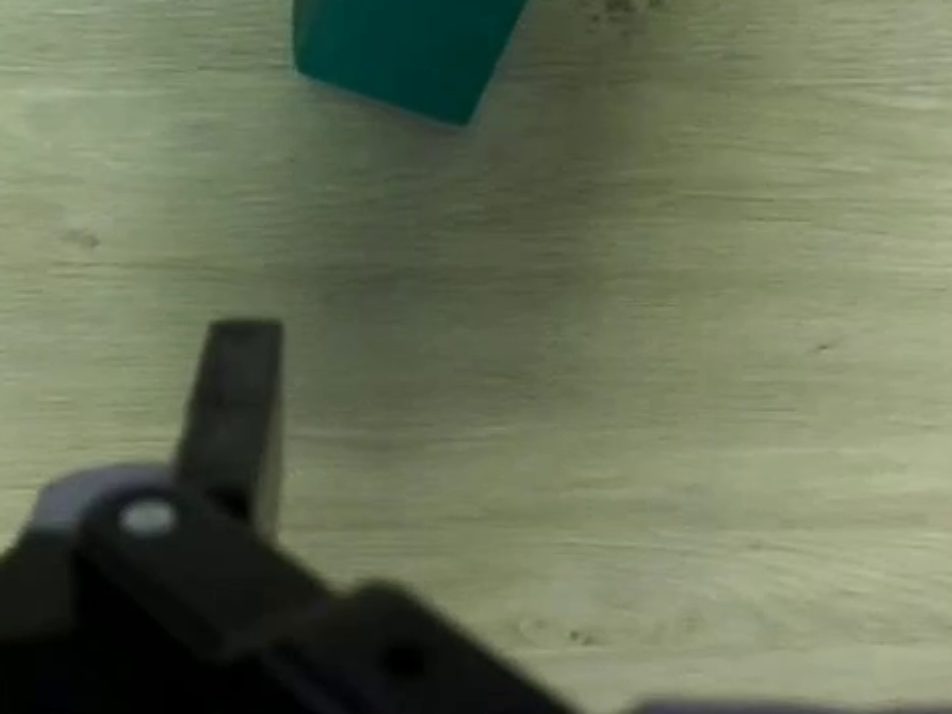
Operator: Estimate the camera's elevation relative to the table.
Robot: 16.0 inches
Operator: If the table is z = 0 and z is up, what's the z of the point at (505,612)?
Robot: 0.0 inches
